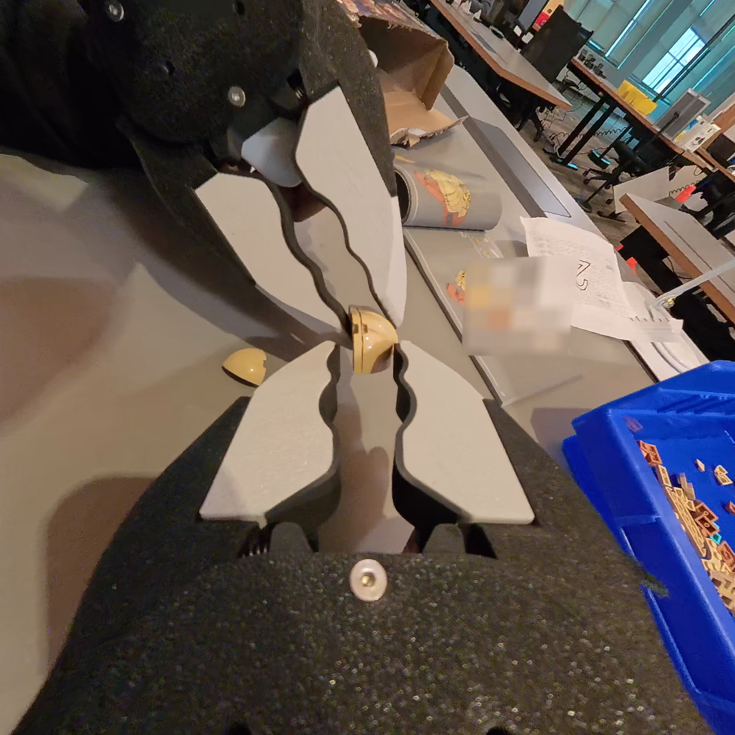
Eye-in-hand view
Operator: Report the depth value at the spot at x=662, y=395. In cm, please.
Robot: 18
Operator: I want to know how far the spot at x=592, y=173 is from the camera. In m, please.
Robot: 4.20
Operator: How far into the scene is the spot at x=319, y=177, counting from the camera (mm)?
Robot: 120
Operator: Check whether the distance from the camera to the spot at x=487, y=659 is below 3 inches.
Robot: Yep
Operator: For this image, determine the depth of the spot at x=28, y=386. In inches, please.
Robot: 5
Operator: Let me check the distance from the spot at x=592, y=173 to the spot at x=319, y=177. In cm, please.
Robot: 573
